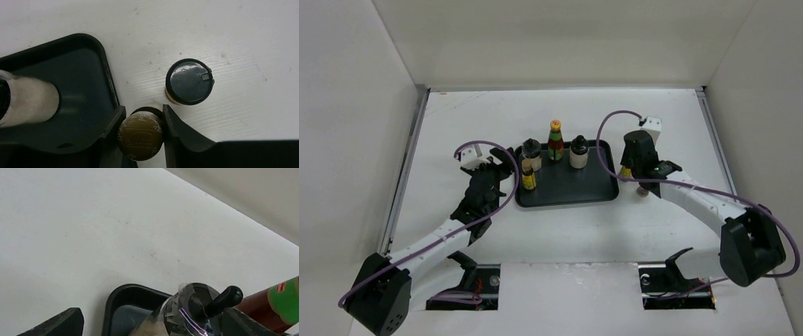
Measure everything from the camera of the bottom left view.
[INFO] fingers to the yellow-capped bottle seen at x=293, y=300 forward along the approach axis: 75 mm
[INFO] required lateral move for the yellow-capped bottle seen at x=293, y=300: right
